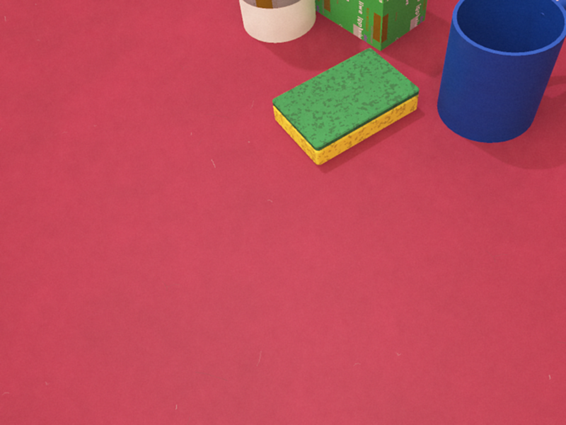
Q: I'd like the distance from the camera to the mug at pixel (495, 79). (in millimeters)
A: Its depth is about 418 millimetres.
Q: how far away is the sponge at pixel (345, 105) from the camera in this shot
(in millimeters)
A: Somewhere near 480 millimetres.
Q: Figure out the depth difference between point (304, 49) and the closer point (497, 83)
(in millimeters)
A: Just about 141 millimetres.
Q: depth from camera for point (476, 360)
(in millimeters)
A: It's roughly 373 millimetres from the lens.
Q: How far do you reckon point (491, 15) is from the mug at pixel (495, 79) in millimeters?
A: That's roughly 78 millimetres.
